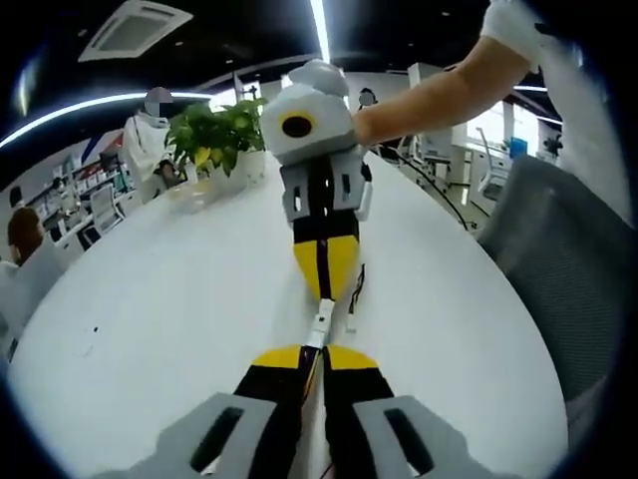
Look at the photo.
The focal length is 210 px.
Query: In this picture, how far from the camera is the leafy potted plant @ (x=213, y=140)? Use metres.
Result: It's roughly 0.474 metres from the lens.
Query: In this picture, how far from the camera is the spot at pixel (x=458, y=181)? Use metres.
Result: It's roughly 2.707 metres from the lens.
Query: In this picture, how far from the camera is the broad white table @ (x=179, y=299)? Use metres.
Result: It's roughly 0.228 metres from the lens.
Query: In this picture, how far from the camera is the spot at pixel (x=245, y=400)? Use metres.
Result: It's roughly 0.053 metres from the lens.
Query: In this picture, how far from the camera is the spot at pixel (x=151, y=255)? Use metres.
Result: It's roughly 0.338 metres from the lens.
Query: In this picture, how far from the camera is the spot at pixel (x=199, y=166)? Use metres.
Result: It's roughly 0.462 metres from the lens.
